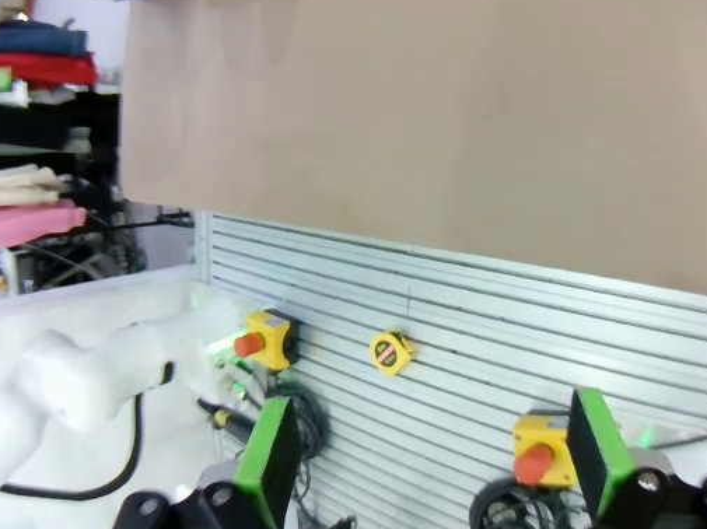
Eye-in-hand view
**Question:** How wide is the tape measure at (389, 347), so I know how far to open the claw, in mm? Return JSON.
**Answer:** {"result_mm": 60}

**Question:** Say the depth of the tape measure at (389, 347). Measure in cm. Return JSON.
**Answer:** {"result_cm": 71}

